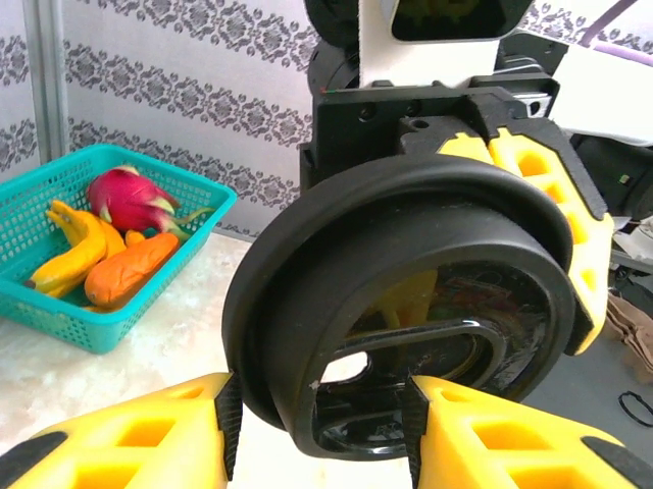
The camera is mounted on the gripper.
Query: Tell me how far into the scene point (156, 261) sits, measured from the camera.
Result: Looks like 525 millimeters.
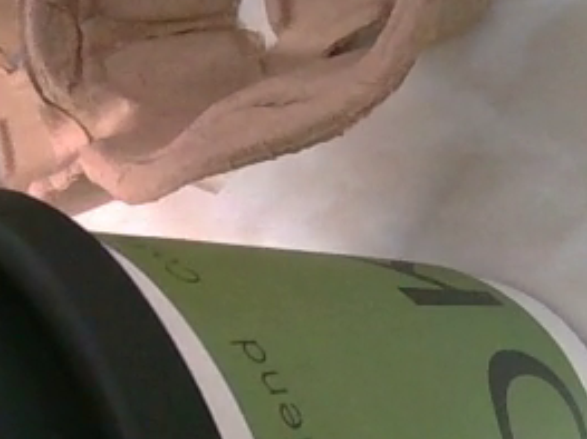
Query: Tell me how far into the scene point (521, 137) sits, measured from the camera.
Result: Looks like 169 millimeters.
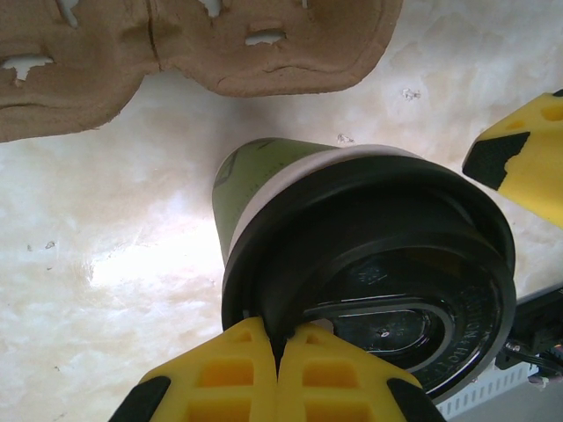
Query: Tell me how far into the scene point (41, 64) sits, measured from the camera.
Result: Looks like 152 millimeters.
